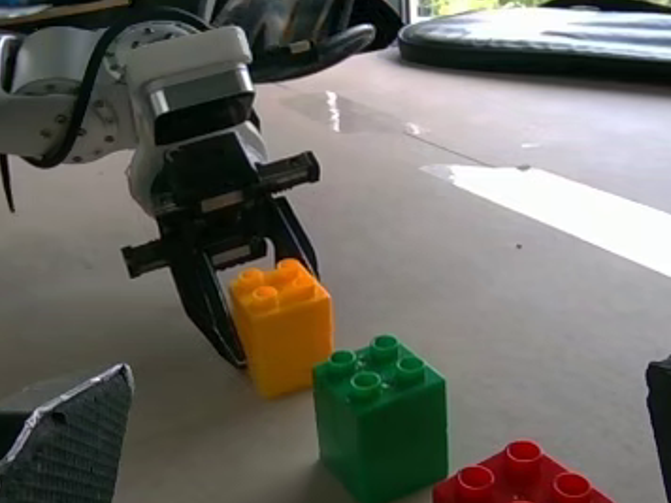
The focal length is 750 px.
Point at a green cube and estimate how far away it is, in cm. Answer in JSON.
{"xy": [379, 396], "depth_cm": 21.7}
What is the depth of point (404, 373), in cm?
21.8
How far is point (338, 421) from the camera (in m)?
0.224
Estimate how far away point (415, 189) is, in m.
0.456
